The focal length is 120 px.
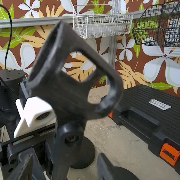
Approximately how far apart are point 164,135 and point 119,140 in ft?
0.440

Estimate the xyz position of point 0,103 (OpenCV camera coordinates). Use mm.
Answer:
(-158, 21, 177)

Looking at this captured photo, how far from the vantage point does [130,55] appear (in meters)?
0.769

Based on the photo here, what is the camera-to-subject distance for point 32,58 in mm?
602

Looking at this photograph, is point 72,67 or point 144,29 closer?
point 144,29

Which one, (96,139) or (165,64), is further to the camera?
(165,64)

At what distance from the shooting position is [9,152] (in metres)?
0.130

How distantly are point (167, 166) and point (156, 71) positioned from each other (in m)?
0.415

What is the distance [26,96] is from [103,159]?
93mm

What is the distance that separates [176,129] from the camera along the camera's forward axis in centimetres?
40.1

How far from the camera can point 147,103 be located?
20.70 inches

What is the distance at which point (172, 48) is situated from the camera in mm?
588

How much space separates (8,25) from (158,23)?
672 mm

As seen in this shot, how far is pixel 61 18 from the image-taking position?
23.46 inches

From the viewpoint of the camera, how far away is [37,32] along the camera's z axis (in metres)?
0.573

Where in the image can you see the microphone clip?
(70,91)

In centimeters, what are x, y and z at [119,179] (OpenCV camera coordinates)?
(1.6, 4.8, 7.1)

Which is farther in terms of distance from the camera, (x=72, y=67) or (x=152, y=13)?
(x=72, y=67)
